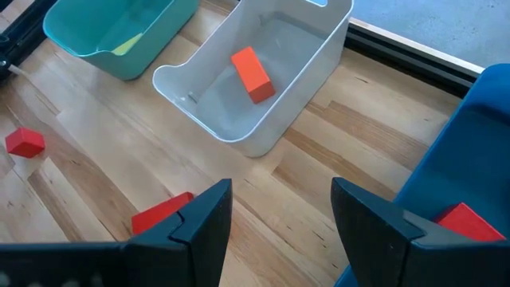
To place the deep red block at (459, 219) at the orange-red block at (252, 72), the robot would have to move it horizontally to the left in the image.
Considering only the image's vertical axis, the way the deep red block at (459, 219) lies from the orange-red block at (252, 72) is down.
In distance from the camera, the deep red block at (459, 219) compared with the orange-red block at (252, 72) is closer.
